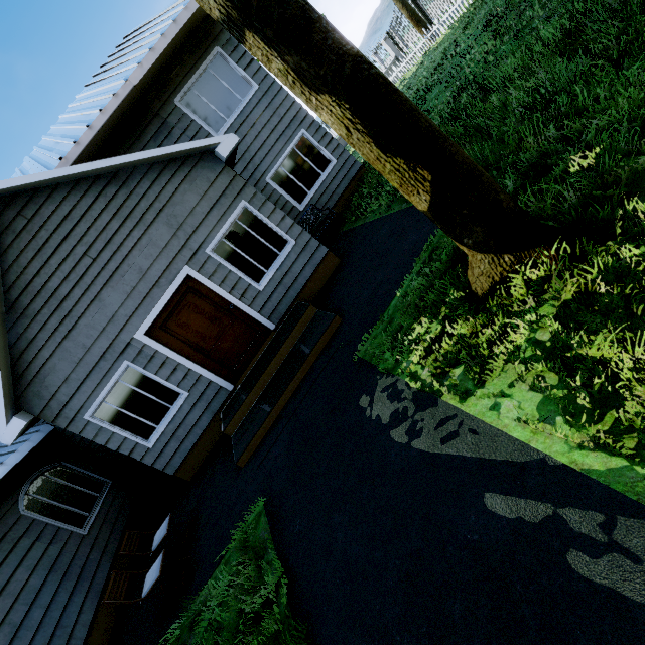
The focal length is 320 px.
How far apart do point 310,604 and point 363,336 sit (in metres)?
2.83

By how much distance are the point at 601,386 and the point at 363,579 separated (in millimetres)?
2188

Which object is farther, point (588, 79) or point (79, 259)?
point (79, 259)

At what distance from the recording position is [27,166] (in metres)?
10.4

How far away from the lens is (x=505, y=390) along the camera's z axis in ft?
8.14

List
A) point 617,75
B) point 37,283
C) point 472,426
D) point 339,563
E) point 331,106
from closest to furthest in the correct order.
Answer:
point 331,106
point 472,426
point 339,563
point 617,75
point 37,283

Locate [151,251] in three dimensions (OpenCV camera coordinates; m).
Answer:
(-3.34, -1.39, 6.30)

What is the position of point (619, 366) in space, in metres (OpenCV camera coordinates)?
(1.77, 0.26, 1.93)

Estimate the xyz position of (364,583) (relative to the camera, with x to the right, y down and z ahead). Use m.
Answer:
(0.32, 2.00, 2.47)

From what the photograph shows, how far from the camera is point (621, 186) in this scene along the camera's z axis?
8.55ft

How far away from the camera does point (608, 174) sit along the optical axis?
2.81m

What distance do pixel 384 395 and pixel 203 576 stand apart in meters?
3.59

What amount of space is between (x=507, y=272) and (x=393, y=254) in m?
2.73

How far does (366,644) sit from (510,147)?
518 cm

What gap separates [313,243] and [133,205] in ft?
11.9

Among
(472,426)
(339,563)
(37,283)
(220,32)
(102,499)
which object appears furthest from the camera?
(220,32)

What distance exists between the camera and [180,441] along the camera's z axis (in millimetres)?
6906

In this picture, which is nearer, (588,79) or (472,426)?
(472,426)

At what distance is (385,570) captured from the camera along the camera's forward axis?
2.40 m

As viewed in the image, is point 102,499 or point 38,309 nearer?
point 38,309

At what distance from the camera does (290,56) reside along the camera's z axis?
7.07ft

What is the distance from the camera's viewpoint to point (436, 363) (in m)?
3.21

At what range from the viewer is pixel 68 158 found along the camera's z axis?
25.0 ft
